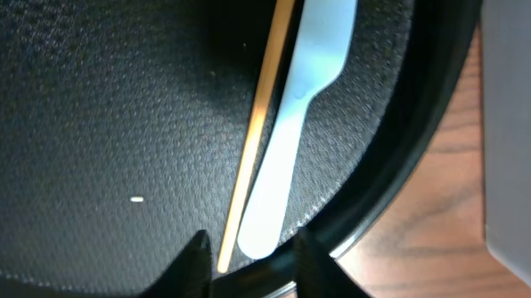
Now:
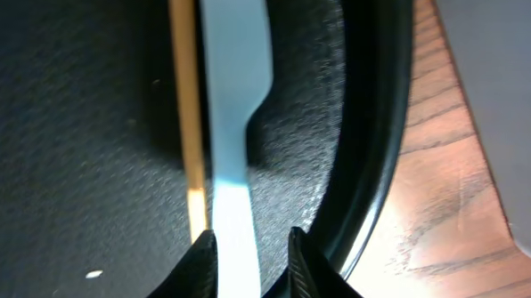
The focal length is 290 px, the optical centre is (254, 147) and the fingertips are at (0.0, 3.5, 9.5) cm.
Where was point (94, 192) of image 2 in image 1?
[161, 128]
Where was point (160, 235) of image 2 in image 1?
[206, 177]
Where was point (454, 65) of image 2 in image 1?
[481, 91]
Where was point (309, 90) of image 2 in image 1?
[366, 82]
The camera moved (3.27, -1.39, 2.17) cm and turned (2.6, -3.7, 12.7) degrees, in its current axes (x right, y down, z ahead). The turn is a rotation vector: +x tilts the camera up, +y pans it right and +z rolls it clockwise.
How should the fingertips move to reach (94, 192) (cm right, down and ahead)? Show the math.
Match in image 1: (161, 128)
Lens distortion: small
With the camera's turn undone = (161, 128) rotated by (-2.6, 3.7, -12.7) degrees = (181, 160)
Disparity in x = 181 − 94 = 87 px
Pixels from centre = 181 − 254 = -73 px
Depth = (focal length × move right − pixels from centre × move ahead) ÷ disparity = (290 × 3.27 − (-73) × 2.17) ÷ 87 = (948.3 − (-158.41)) ÷ 87 = 1106.71 ÷ 87 = 12.7 cm
Right of the camera = (x − centre x) × depth ÷ focal length = (94 − 254) × 12.7 ÷ 290 = -7.0 cm
Down from the camera = (y − centre y) × depth ÷ focal length = (192 − 147) × 12.7 ÷ 290 = 2.0 cm
Offset = (right, down, depth) − fingertips = (-7.0, 2.0, 12.7) − (0.0, 3.5, 9.5) = (-7.0, -1.5, 3.2) cm
Would the fingertips close on that exact spot? no
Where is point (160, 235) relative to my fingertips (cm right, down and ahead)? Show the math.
Match in image 1: (206, 177)
Lens distortion: small
With the camera's turn undone = (206, 177) rotated by (-2.6, 3.7, -12.7) degrees = (234, 198)
Disparity in x = 234 − 160 = 74 px
Pixels from centre = 234 − 254 = -20 px
Depth = (focal length × move right − pixels from centre × move ahead) ÷ disparity = (290 × 3.27 − (-20) × 2.17) ÷ 74 = (948.3 − (-43.4)) ÷ 74 = 991.7 ÷ 74 = 13.4 cm
Right of the camera = (x − centre x) × depth ÷ focal length = (160 − 254) × 13.4 ÷ 290 = -4.3 cm
Down from the camera = (y − centre y) × depth ÷ focal length = (235 − 147) × 13.4 ÷ 290 = 4.1 cm
Offset = (right, down, depth) − fingertips = (-4.3, 4.1, 13.4) − (0.0, 3.5, 9.5) = (-4.3, 0.6, 3.9) cm
Would the fingertips close on that exact spot? no
